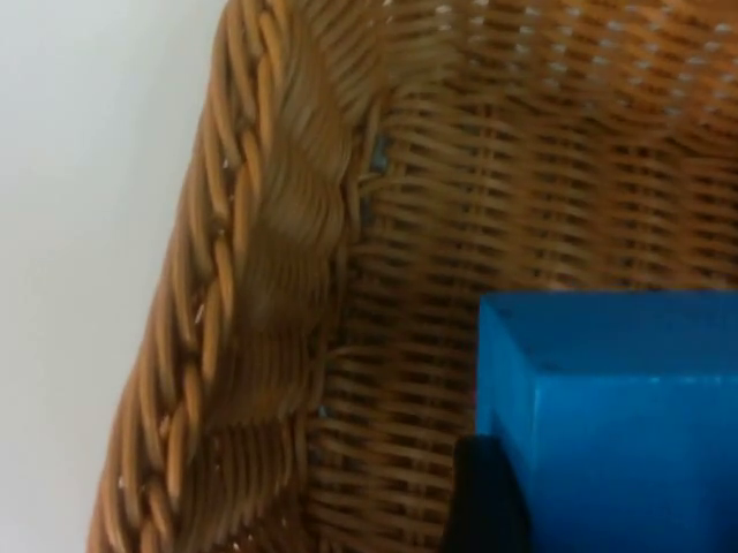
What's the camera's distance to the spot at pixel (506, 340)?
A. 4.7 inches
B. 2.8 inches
A
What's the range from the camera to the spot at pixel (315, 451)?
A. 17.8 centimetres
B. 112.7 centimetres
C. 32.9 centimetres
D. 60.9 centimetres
A
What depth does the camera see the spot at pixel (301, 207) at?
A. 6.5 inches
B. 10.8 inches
A
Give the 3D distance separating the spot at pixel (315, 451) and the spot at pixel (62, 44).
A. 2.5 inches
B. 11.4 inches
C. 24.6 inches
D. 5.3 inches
D
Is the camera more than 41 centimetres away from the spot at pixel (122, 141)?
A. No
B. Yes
A
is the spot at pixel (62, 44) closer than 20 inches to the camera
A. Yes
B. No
A
